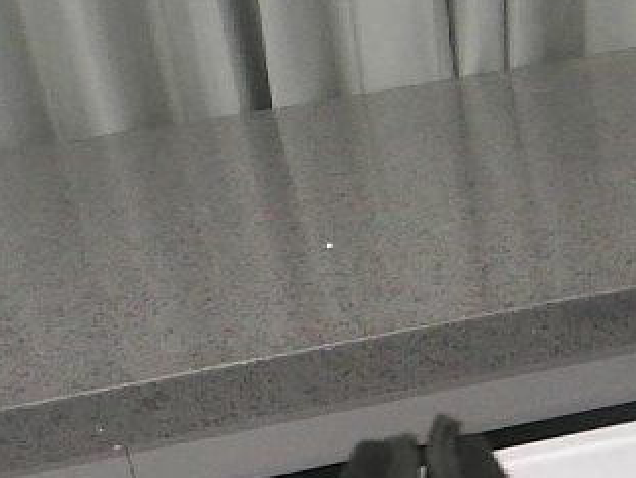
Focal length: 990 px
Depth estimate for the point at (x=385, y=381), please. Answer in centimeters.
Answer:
58.6 centimeters
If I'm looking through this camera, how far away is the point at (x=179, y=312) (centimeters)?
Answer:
65.4 centimeters
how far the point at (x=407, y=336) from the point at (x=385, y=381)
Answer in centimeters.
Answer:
3.2 centimeters
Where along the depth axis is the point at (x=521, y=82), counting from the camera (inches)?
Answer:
43.4 inches
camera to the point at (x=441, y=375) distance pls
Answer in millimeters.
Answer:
587 millimeters
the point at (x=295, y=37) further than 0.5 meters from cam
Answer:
yes
